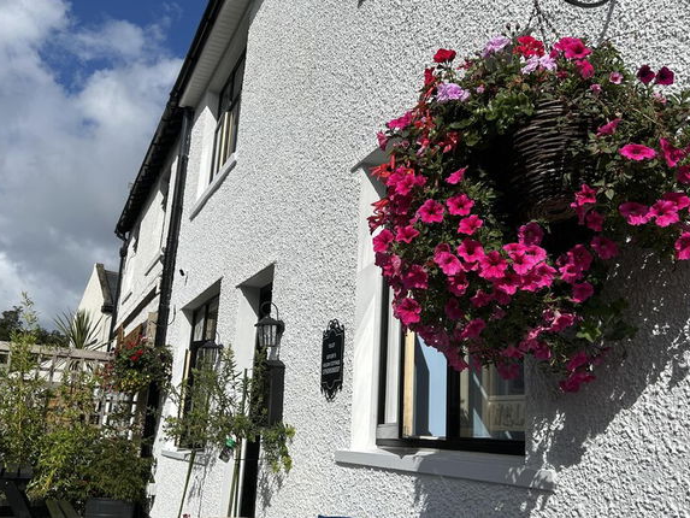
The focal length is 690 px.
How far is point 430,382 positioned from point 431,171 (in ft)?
4.97

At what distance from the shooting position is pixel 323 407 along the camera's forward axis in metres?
4.22

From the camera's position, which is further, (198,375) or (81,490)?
(81,490)

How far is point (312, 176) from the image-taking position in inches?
200

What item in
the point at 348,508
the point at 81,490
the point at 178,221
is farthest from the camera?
the point at 178,221

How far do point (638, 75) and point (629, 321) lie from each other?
29.9 inches

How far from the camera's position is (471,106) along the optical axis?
2.30 metres

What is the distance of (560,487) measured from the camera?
2381mm

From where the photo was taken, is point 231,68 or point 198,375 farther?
point 231,68

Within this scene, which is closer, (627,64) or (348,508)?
(627,64)

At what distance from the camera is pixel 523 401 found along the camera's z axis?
2844mm

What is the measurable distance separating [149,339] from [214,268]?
111 inches

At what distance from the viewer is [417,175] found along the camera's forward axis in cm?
237

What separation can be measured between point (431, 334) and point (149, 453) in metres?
7.50

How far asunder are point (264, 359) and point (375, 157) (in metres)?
1.92

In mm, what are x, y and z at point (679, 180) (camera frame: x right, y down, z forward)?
(875, -206, 1842)

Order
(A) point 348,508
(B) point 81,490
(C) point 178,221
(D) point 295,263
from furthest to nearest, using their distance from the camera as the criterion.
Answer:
(C) point 178,221, (B) point 81,490, (D) point 295,263, (A) point 348,508

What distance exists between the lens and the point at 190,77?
947 centimetres

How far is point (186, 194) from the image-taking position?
9.57 meters

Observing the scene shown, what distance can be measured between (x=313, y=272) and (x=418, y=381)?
1355mm

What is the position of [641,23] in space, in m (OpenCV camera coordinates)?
(1.03, -0.82, 2.46)

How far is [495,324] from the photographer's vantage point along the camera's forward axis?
216 centimetres

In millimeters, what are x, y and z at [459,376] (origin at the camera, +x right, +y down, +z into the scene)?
(530, 545, 3241)
